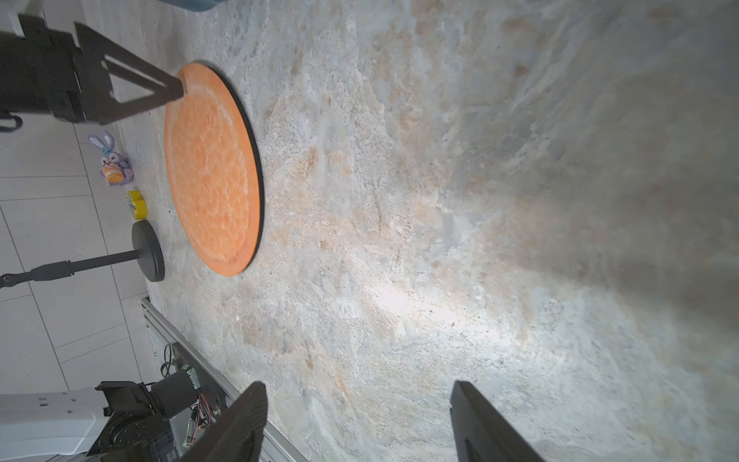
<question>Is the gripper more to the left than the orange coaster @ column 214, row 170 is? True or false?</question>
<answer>false</answer>
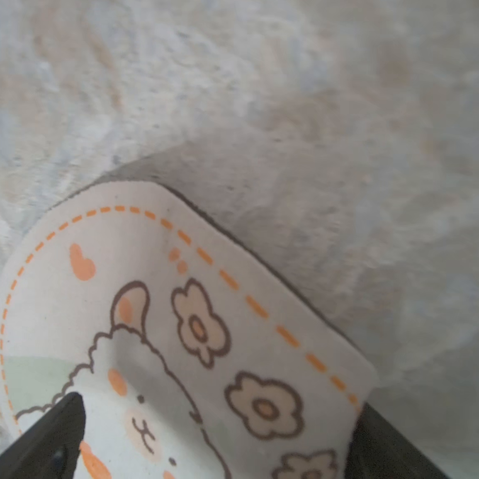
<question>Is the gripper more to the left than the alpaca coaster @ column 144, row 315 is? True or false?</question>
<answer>false</answer>
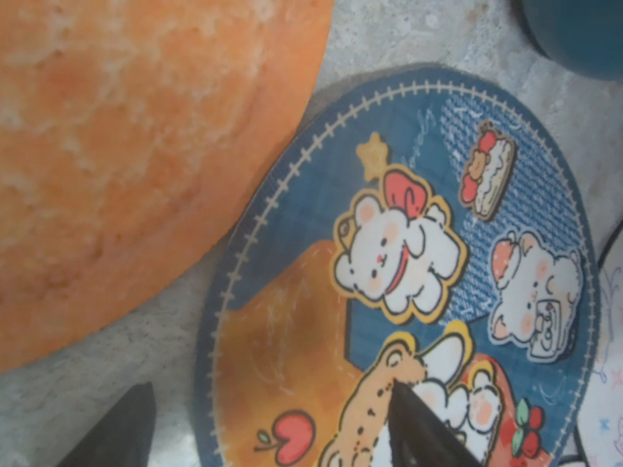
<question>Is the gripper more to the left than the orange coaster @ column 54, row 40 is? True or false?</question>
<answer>false</answer>
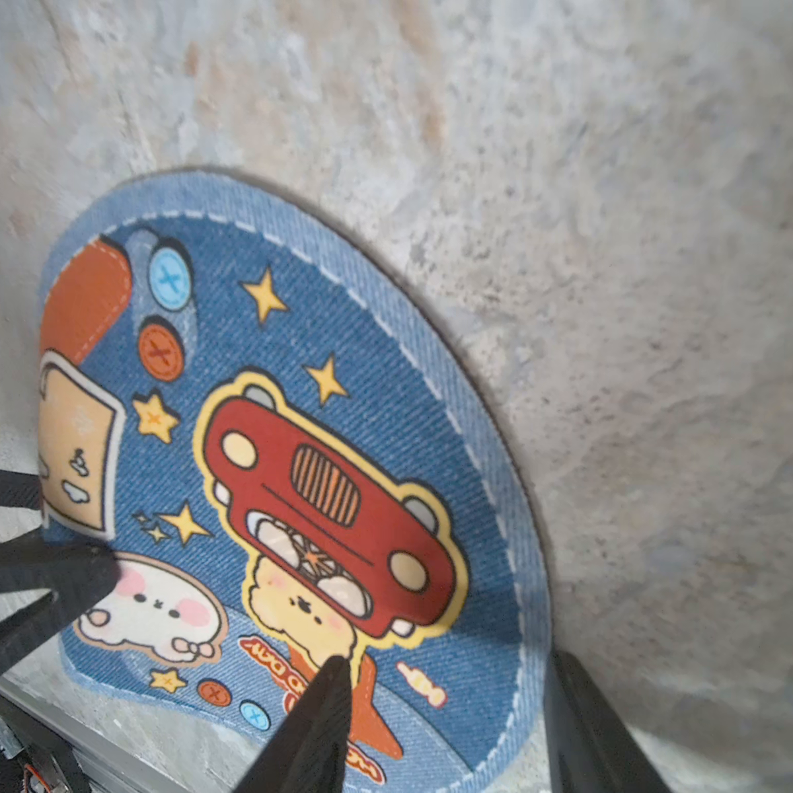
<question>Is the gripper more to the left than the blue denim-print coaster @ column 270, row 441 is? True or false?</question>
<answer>false</answer>
